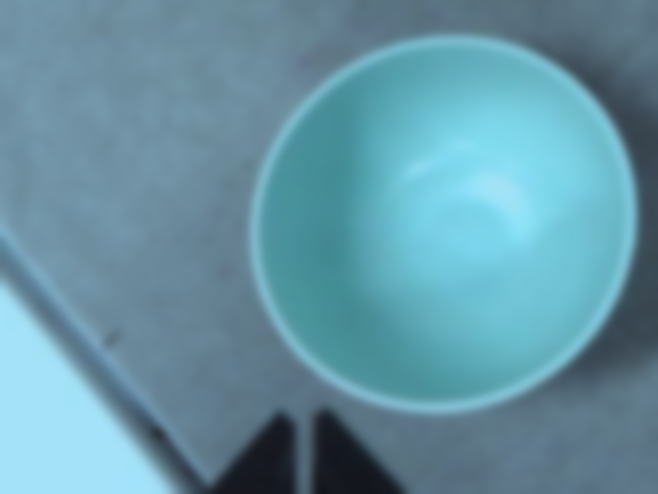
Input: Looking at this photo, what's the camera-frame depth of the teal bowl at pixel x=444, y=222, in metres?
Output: Estimated at 0.323 meters.
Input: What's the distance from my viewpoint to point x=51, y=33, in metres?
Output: 0.405 meters, roughly.
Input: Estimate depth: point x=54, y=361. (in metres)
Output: Its depth is about 0.363 meters.
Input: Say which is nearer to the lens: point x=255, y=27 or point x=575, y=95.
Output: Looks like point x=575, y=95.
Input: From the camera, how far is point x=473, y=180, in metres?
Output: Looks like 0.320 meters.
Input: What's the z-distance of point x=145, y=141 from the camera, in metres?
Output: Its depth is about 0.376 meters.
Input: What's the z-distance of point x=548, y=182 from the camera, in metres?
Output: Looks like 0.301 meters.
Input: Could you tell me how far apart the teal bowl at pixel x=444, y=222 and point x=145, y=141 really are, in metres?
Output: My estimate is 0.139 meters.
